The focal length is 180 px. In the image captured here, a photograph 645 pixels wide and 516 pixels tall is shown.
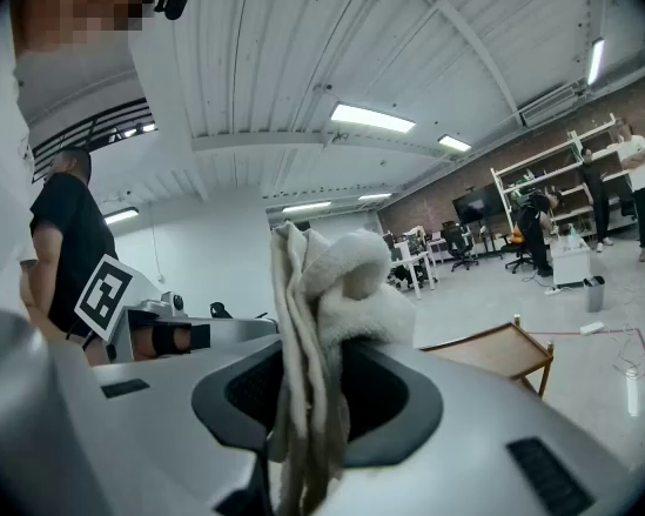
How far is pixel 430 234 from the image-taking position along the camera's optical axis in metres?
4.952

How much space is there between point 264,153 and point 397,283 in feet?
12.420

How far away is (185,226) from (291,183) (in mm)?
2173

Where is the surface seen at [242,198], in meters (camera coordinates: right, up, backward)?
(-1.448, 1.079, -2.950)

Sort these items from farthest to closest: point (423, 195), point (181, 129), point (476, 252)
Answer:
1. point (423, 195)
2. point (476, 252)
3. point (181, 129)

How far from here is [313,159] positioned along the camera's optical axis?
279.6cm

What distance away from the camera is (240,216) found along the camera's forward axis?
2.902 meters

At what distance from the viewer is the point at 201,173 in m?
1.982

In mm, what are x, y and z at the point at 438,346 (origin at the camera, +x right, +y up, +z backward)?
(512, -393, -661)

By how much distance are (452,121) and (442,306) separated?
3.214m

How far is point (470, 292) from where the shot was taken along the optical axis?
235.5cm

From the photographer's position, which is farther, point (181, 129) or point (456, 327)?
point (456, 327)

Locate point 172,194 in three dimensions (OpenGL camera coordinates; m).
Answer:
(-2.500, 1.035, -2.319)

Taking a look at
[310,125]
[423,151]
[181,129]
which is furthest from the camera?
[423,151]

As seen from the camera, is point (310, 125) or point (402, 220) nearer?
point (310, 125)

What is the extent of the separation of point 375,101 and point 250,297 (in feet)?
11.167

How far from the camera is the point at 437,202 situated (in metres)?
4.500

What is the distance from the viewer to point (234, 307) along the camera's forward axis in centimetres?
267.3

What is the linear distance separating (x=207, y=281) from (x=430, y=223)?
5819mm

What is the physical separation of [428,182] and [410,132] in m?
2.525

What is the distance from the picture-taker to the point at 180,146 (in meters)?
1.299

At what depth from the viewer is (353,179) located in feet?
13.332

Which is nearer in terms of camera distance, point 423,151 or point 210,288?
point 210,288
